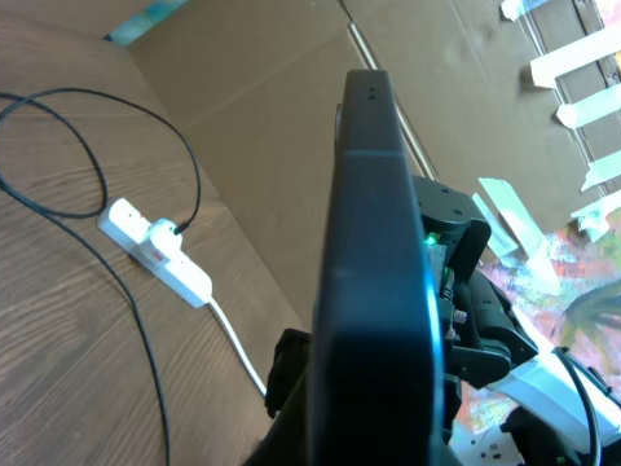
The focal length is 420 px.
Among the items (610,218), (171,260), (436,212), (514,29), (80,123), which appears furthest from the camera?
(610,218)

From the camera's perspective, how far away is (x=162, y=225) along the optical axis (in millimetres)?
625

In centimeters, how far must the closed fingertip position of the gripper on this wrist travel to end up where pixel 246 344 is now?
71.1

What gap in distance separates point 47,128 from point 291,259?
0.561m

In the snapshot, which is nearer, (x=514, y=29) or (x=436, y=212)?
(x=436, y=212)

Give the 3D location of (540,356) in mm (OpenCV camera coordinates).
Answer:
(183, 98, 321)

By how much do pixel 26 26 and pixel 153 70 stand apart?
288mm

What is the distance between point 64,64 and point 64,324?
18.12 inches

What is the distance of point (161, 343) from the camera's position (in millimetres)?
585

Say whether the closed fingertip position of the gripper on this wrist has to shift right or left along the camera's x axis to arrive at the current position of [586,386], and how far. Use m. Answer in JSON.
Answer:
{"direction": "right", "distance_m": 0.255}

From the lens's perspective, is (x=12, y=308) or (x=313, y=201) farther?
(x=313, y=201)

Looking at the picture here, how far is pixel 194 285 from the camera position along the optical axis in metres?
0.676

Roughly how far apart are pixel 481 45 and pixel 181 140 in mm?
662

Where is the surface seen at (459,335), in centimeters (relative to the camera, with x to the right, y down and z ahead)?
(10.3, 7.1, 28.3)

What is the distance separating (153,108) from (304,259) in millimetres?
467

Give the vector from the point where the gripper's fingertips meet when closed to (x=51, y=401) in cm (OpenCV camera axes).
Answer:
(-25.5, 12.9, 32.3)

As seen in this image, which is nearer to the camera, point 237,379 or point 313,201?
point 237,379

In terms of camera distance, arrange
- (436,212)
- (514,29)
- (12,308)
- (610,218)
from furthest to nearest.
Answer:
(610,218) > (514,29) > (12,308) > (436,212)

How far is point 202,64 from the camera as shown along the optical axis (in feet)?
3.016

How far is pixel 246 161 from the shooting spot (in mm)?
962

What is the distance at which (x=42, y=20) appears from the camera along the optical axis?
708 millimetres

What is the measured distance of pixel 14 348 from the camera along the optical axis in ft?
1.361

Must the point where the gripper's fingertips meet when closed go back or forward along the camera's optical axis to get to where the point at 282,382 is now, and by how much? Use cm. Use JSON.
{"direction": "forward", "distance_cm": 13.4}

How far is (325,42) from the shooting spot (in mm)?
859

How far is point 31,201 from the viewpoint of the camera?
518mm

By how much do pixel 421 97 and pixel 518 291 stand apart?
1.646ft

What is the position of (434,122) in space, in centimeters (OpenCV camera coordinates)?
(26.1, -23.3, 87.0)
